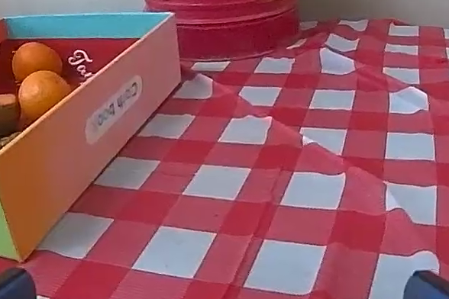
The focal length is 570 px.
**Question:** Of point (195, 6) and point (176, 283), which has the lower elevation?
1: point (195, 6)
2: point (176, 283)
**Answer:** 2

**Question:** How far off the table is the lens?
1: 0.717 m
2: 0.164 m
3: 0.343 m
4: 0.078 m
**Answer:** 2

